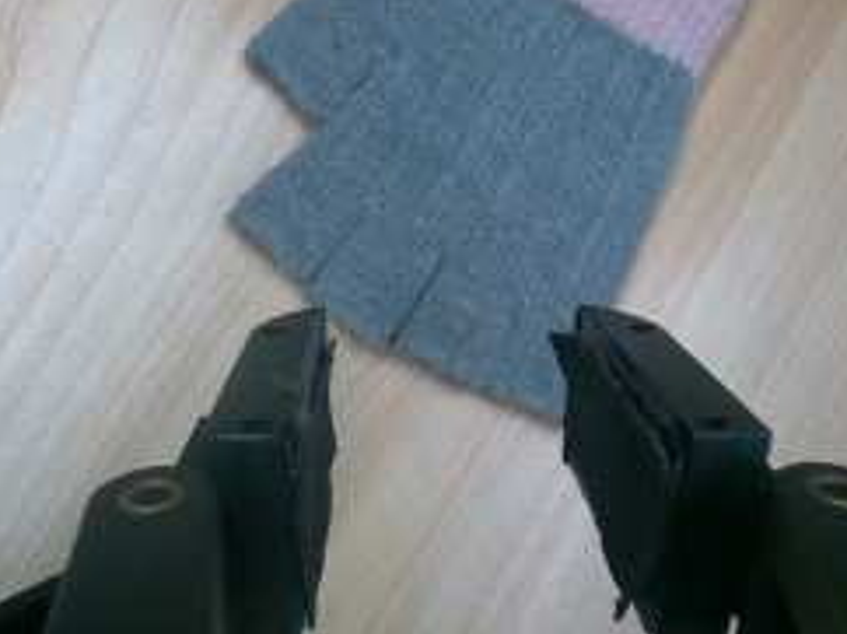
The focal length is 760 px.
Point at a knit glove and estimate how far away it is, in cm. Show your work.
Pixel: (495, 78)
Endpoints: (267, 28), (656, 195)
Size in pixels = √((656 − 267)² + (195 − 28)²) = 423 px
Physical size ≈ 10.7 cm
Depth = focal length × physical size / size in pixels = 760 × 10.7 / 423 = 19.2 cm
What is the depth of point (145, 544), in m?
0.069
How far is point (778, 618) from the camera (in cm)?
7.3
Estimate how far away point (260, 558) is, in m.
0.082
